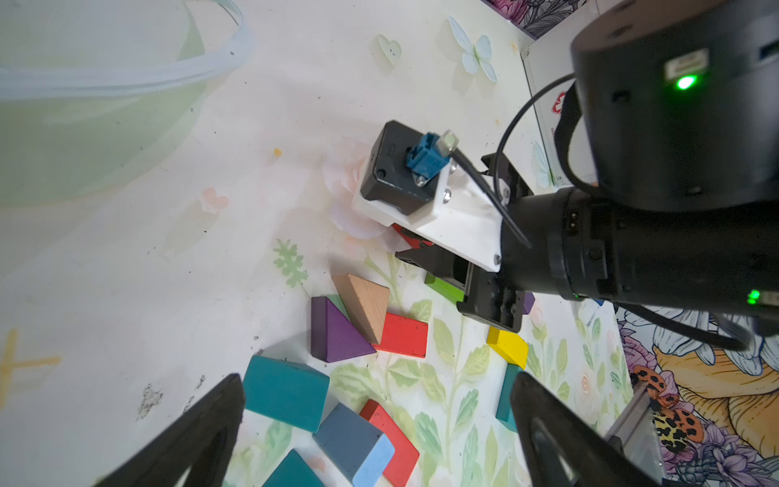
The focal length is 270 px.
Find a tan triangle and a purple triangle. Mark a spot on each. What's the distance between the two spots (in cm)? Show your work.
Tan triangle: pixel (366, 296), depth ≈ 21.1 cm
Purple triangle: pixel (339, 342), depth ≈ 19.1 cm
Difference in the image plane ≈ 3.1 cm
Depth difference = 21.1 - 19.1 = 2.0 cm
Distance = √(difference in the image plane² + depth difference²) = √(3.1² + 2.0²) = 3.7 cm
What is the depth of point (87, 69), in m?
0.164
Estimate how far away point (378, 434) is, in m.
0.165
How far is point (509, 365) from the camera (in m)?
0.334
